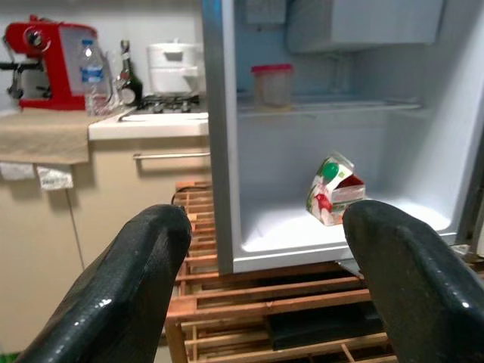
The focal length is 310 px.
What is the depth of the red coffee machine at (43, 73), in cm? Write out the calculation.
Real size ≈ 28.0 cm
Opposite edges: (37, 107), (53, 21)
Size in pixels = √((53 - 37)² + (107 - 21)²) = 87 px
Distance = focal length · real size / size in pixels = 310 · 28.0 / 87 = 99.8 cm
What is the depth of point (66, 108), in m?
1.009
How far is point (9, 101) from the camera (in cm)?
111.6
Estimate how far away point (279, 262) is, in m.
0.477
